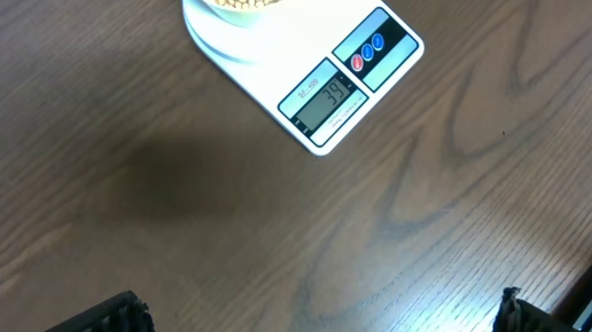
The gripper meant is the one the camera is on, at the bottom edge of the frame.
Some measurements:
The planar move that aligns the end effector with the white scale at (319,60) is 0.5 cm to the left and 2.7 cm up.
Moving straight along its axis, the tool tip reaches the level of the white scale after 29.0 cm.
